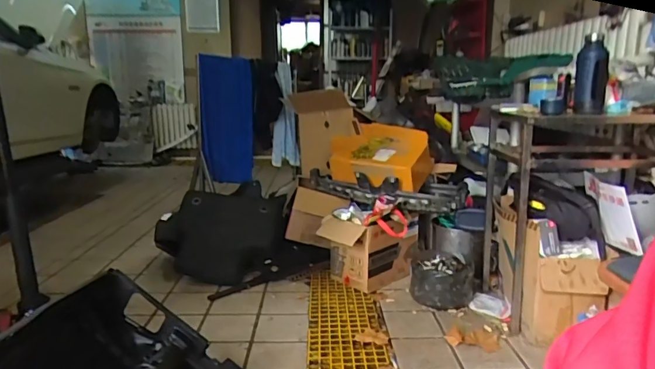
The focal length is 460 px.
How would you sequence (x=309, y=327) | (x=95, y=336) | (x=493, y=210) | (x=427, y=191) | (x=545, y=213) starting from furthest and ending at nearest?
(x=427, y=191) → (x=493, y=210) → (x=309, y=327) → (x=545, y=213) → (x=95, y=336)

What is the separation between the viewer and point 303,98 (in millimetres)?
2669

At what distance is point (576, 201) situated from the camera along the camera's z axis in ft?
5.223

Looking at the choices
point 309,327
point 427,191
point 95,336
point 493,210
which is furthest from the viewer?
point 427,191

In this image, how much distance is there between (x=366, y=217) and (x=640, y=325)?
1.782 meters

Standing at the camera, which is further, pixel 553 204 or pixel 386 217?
pixel 386 217

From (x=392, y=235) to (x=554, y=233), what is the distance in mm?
715

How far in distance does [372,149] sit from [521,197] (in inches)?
34.69

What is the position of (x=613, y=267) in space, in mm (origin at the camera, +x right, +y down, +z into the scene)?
(804, 233, 1285)

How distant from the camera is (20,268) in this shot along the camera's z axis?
1398 mm

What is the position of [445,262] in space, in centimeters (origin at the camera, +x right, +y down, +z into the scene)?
(50.6, 33.2, 196.2)

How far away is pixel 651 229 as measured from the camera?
1.604 m

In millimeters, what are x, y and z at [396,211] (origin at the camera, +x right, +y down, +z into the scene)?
(319, 125, 2104)

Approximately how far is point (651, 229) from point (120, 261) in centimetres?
254.3

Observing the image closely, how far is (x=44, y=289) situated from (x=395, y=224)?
1695 mm

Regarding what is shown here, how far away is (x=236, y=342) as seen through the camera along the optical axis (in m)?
1.721

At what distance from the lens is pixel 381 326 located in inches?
71.16

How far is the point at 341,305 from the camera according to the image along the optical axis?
1.995m

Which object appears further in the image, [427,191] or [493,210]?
[427,191]

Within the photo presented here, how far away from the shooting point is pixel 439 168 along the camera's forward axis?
2450 millimetres

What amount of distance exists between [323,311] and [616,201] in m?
1.184

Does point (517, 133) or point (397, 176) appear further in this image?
point (397, 176)

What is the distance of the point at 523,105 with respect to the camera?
184.6cm
